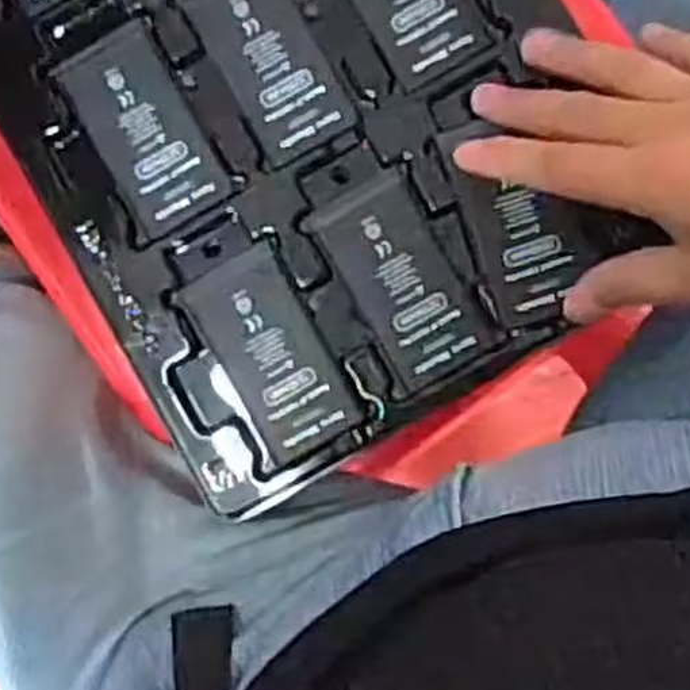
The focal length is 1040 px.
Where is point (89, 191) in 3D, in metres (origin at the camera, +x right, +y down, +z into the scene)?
(-0.106, -0.064, 0.428)

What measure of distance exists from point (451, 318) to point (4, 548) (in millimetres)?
240

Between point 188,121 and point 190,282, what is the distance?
6.7 centimetres

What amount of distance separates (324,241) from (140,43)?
11.3 centimetres

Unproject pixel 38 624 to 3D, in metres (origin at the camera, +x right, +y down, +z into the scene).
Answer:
(-0.137, 0.124, 0.475)

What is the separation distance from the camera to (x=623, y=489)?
1.058ft

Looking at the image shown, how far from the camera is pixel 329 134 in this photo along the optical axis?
1.397 ft

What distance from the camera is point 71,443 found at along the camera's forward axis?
1.679 ft

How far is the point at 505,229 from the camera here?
413mm

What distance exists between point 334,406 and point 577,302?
106mm

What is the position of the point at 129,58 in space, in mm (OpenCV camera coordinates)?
(-90, -120, 428)

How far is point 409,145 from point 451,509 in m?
0.156

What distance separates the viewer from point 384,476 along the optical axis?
43.2cm

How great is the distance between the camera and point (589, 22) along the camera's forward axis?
0.483 metres

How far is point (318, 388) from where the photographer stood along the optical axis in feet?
1.410

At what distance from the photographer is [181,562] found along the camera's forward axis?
1.449 ft

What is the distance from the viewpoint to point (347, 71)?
42.4cm

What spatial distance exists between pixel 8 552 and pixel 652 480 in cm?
31.0
